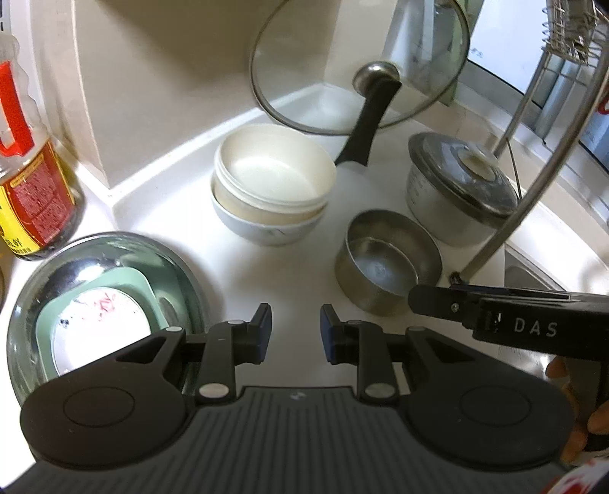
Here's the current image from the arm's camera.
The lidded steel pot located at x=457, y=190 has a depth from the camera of 30.1 cm.
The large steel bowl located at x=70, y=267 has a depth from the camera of 22.0 cm.
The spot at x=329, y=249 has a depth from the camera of 33.0 cm.
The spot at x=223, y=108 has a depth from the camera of 34.1 cm.
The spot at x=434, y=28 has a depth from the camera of 36.5 cm.
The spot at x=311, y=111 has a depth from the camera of 53.2 cm.
